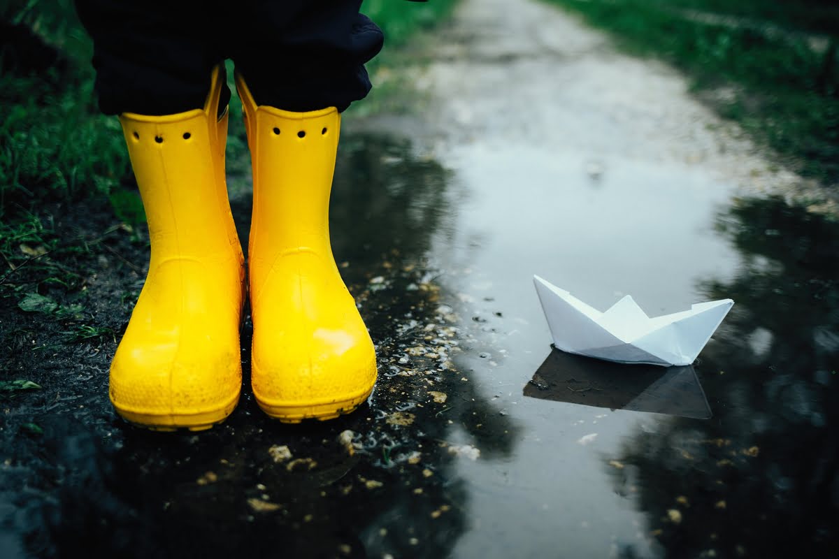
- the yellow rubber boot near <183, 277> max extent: 22.5 cm
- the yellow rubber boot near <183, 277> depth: 63.2 cm
